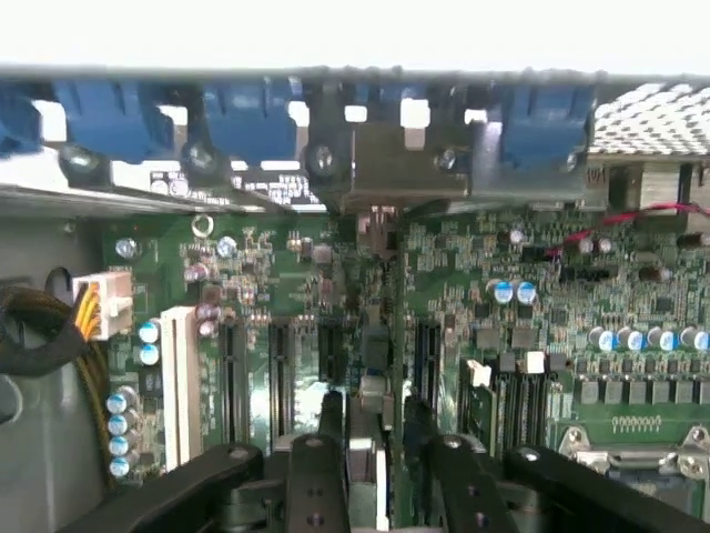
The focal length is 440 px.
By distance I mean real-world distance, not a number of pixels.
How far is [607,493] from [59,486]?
0.184 meters

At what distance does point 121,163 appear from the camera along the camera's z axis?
73 millimetres

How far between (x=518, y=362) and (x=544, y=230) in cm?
5.6

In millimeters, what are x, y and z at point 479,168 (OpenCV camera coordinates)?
(21, -17, 72)

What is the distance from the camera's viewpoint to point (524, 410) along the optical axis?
0.189 m

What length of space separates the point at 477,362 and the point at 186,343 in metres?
0.120

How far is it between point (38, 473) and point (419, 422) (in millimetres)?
137

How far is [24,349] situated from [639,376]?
0.761ft

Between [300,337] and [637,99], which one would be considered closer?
[637,99]

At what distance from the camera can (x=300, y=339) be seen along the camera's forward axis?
186mm

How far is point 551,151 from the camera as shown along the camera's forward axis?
0.064 m

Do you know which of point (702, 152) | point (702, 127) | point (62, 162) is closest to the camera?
point (62, 162)

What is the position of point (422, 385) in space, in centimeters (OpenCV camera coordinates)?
(2.9, 4.8, 18.3)

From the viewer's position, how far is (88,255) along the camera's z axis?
0.178m

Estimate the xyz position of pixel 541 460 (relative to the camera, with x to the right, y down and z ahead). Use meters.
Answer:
(0.042, 0.042, 0.097)

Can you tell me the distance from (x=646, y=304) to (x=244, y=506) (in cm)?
18.2

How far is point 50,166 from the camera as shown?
0.239 ft

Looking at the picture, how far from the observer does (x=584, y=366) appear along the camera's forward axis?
0.619 feet

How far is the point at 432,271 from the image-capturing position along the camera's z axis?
185 millimetres

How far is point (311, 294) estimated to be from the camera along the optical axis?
18.4 cm

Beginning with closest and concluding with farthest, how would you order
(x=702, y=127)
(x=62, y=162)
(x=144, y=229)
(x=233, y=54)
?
(x=233, y=54), (x=62, y=162), (x=702, y=127), (x=144, y=229)

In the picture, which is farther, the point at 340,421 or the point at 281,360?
the point at 281,360

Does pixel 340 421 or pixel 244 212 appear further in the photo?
pixel 244 212
